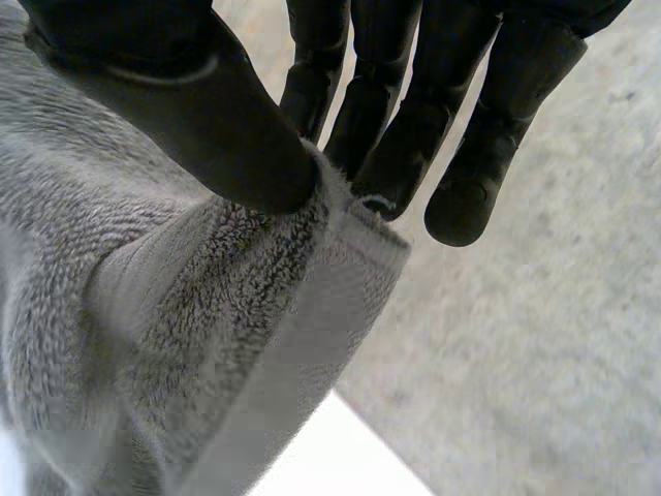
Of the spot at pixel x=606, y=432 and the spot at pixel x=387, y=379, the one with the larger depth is the spot at pixel x=387, y=379.
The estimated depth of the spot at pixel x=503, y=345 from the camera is 54.8cm.
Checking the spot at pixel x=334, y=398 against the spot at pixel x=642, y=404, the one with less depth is the spot at pixel x=642, y=404.
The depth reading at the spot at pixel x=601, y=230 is 49.8cm.
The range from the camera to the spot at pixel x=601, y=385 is 49.6cm.
